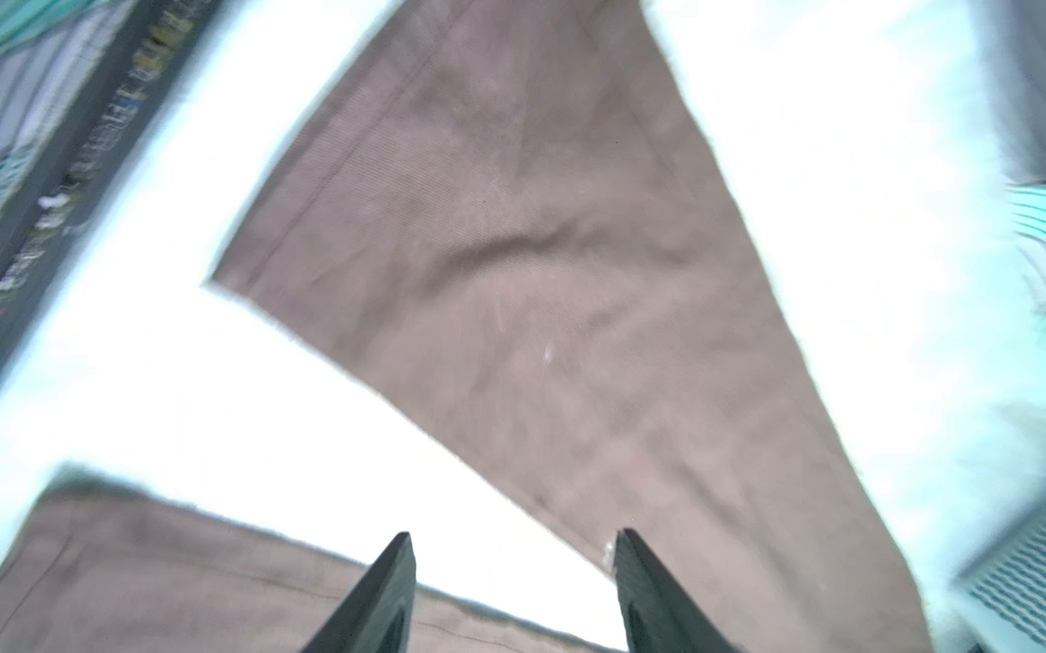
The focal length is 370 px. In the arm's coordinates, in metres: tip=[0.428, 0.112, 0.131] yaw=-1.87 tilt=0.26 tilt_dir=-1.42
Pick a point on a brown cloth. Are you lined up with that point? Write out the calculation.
Brown cloth: pixel (492, 234)
Where the gripper would land: (460, 353)
Gap right in the picture ≈ 0.018 m
Gap up in the picture ≈ 0.060 m
Picture right, in the arm's axes = (cos(yaw), sin(yaw)) = (cos(-1.87), sin(-1.87)) = (-0.295, -0.956)
Picture up, in the arm's axes = (-sin(yaw), cos(yaw)) = (0.956, -0.295)
Move = gap right * picture right + gap up * picture up = 0.018 * (-0.295, -0.956) + 0.060 * (0.956, -0.295) = (0.052, -0.035) m
Goal = tip + move = (0.428, 0.112) + (0.052, -0.035) = (0.480, 0.077) m
Length of the move = sqrt(0.052^2 + (-0.035)^2) = 0.063 m
Lined up (within 0.02 m)? 0.063 >= 0.02, so no
